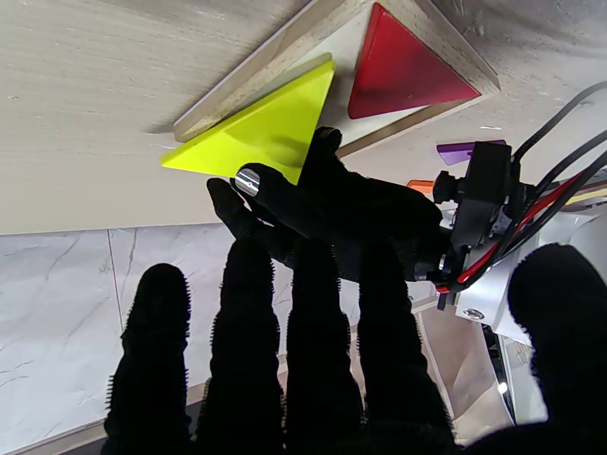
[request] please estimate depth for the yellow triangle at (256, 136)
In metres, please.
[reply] 0.220
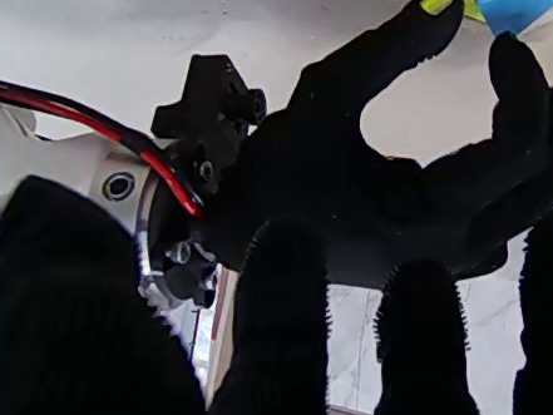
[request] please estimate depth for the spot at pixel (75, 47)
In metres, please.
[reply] 0.479
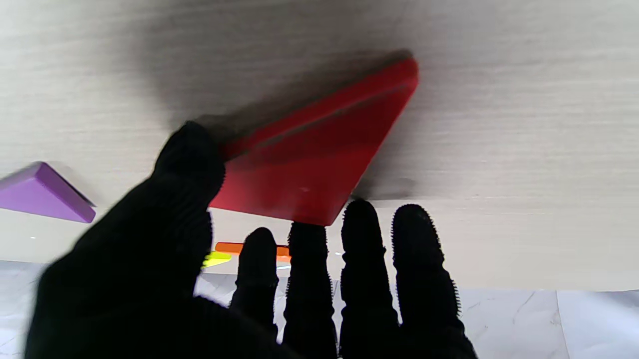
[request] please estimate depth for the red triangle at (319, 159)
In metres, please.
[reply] 0.095
